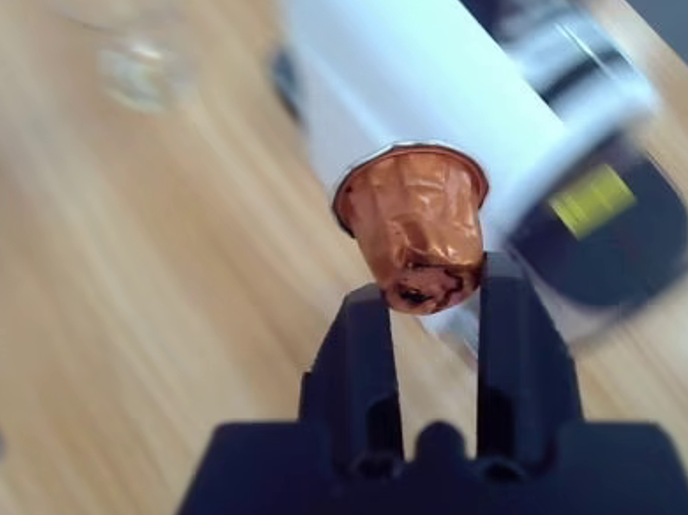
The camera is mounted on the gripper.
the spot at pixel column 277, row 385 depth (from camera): 37.5 cm
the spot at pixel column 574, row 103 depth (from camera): 21.0 cm
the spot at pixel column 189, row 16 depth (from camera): 51.0 cm
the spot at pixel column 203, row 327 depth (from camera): 39.1 cm
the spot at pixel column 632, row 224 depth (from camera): 24.8 cm
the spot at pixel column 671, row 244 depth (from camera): 24.3 cm
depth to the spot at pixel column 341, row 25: 28.7 cm
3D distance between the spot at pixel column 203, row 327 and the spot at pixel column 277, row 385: 6.7 cm
